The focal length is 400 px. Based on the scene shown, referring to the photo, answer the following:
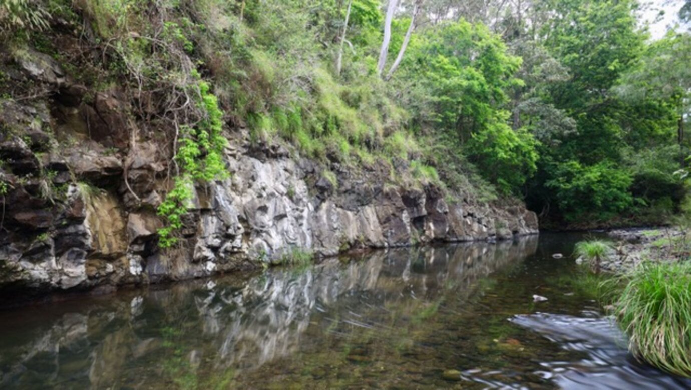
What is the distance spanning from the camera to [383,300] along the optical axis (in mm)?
7410

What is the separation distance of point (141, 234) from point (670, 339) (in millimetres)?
7718

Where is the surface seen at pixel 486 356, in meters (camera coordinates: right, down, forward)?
(1.62, 1.85, 4.57)

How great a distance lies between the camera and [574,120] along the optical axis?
25.6m

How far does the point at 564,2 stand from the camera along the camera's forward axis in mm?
28156

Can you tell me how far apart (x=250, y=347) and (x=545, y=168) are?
27.5 m

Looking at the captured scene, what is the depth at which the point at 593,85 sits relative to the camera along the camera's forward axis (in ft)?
89.4

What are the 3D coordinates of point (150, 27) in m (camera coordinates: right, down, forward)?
(-4.05, -3.48, 8.27)

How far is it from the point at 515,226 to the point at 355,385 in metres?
22.4

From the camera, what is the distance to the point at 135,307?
6.20 meters

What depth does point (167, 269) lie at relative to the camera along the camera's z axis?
7.84 meters

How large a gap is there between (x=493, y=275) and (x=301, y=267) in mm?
5006

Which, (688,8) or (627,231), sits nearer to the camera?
(688,8)

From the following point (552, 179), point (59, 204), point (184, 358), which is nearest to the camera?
point (184, 358)

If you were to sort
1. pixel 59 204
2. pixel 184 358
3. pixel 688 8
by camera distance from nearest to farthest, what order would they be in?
pixel 184 358
pixel 59 204
pixel 688 8

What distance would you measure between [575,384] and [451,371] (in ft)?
3.85

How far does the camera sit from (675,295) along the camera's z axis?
410 centimetres

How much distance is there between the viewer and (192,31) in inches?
362

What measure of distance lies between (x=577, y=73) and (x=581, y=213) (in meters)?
9.69

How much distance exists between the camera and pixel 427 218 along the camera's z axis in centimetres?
1867

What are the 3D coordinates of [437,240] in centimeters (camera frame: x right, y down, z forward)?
(437, 216, 1895)

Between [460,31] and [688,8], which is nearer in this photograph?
[688,8]

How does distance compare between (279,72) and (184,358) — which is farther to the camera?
(279,72)
